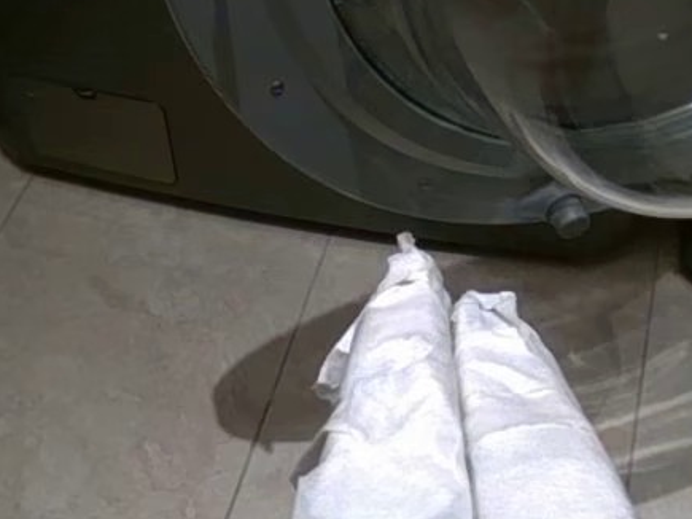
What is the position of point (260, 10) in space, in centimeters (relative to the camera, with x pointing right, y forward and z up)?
(-4.3, 52.4, 12.1)

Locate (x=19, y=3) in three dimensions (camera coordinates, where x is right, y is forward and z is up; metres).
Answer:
(-0.313, 1.022, 0.242)

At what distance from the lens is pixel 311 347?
1.072 meters

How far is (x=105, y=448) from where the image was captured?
100.4cm

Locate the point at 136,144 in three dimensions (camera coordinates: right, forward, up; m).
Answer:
(-0.227, 1.133, 0.122)

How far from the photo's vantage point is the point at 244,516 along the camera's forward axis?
3.123ft

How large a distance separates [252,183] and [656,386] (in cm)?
47.4

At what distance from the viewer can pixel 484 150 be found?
666 millimetres

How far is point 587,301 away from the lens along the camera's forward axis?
111.1 centimetres

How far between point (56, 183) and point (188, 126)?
0.242 metres

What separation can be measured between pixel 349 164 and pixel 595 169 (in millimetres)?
161

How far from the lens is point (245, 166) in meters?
1.118

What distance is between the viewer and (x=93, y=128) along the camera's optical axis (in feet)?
3.718

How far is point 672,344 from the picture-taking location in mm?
1073

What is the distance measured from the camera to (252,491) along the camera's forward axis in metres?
0.969
